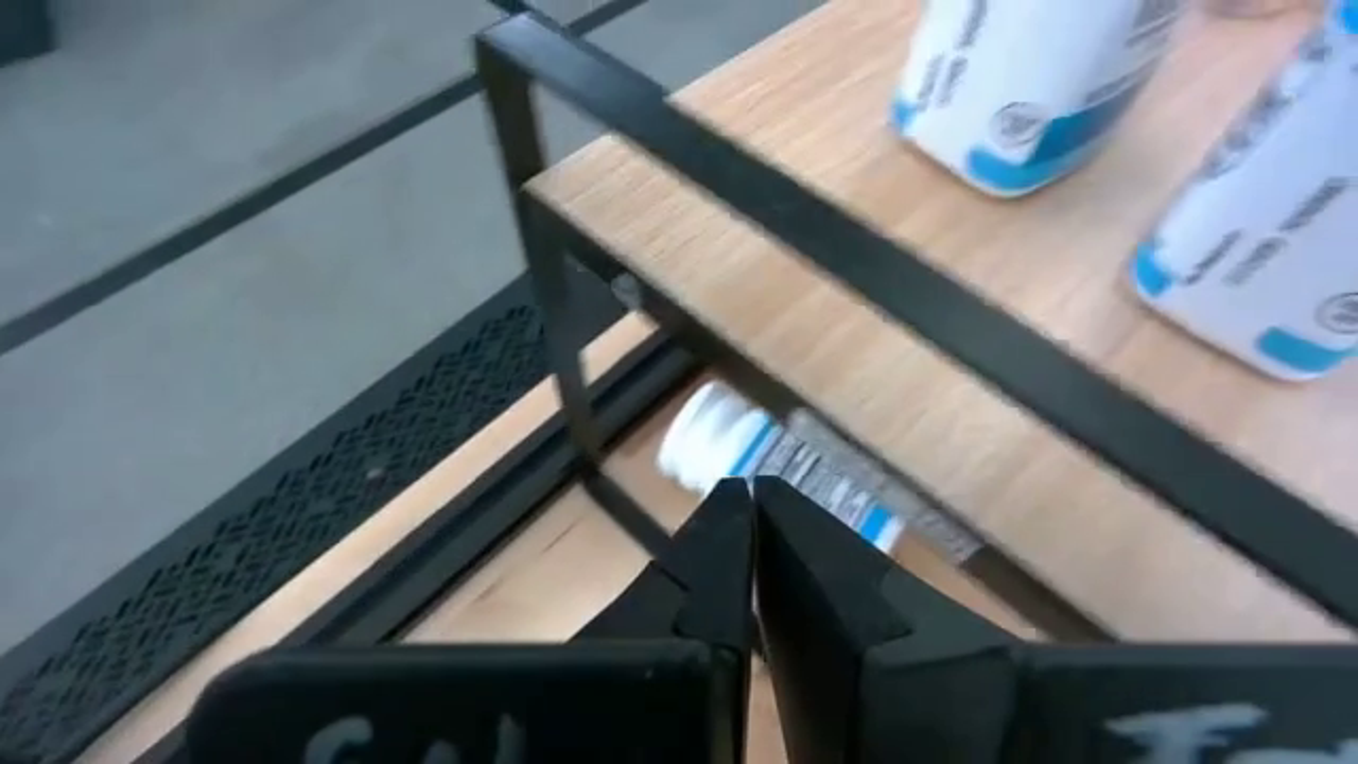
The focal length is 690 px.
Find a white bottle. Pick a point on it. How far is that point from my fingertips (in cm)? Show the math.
Where the fingertips would meet: at (749, 509), depth ≈ 11.0 cm
White bottle: at (1030, 71), depth ≈ 12.2 cm
Forward = object depth − fingertip depth = 12.2 − 11.0 = 1.2 cm
Right of the fingertips ≈ 5.2 cm
Down from the fingertips ≈ -7.6 cm
Straight-line distance = √(forward² + right² + down²) = √(1.2² + 5.2² + (-7.6)²) = 9.3 cm
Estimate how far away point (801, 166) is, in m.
0.143
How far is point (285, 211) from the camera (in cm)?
149.5
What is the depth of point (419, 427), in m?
0.576
